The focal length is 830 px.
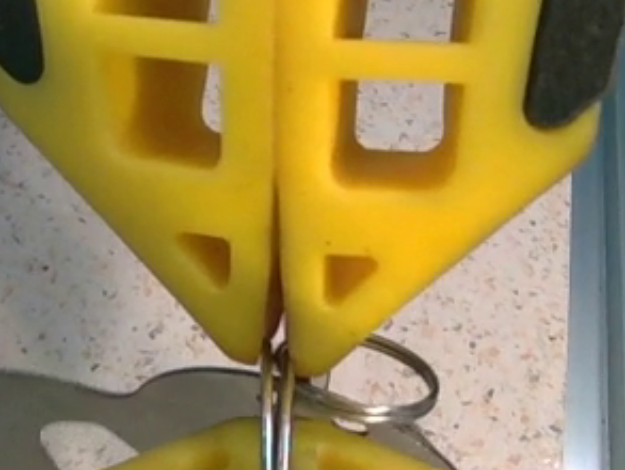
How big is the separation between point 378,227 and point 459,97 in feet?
0.043

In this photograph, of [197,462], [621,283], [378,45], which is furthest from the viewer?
[621,283]

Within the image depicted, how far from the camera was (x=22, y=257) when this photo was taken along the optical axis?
0.271 metres

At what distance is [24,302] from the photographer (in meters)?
0.261

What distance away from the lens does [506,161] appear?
0.066 meters

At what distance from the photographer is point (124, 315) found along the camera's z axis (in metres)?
0.262

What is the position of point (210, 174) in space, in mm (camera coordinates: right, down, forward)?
(-9, -5, 70)

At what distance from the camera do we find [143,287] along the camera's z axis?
269mm

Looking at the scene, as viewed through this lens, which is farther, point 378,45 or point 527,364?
point 527,364

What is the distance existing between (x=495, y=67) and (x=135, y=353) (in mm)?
210

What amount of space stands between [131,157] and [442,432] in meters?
0.196

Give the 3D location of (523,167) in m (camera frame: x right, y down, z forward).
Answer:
(0.016, -0.005, 0.066)

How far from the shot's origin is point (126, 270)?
0.272m

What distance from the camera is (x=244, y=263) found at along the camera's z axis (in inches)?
2.93

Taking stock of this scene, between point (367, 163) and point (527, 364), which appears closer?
point (367, 163)

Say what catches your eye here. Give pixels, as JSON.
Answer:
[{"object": "flat grey metal keyring", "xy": [33, 424]}]

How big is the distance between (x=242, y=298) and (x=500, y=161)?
26 mm

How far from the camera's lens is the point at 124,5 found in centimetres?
6.7
